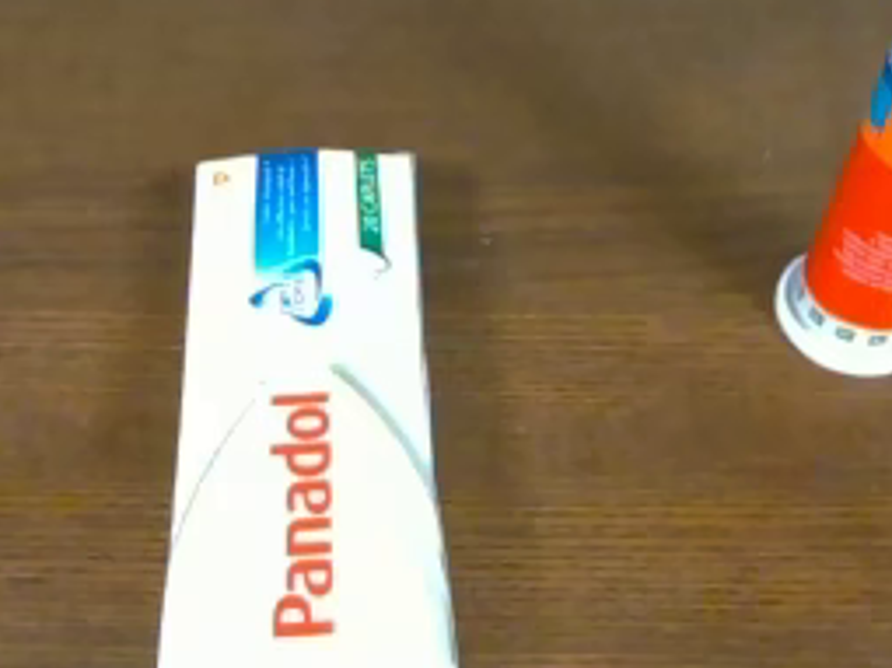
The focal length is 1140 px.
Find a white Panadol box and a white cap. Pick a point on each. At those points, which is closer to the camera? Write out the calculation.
White Panadol box: pixel (309, 606), depth: about 19.8 cm
White cap: pixel (862, 351), depth: about 25.8 cm
Compare the depths: 19.8 < 25.8
Answer: white Panadol box
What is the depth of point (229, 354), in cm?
23.1
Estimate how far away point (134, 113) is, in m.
0.319
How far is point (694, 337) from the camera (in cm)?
26.7
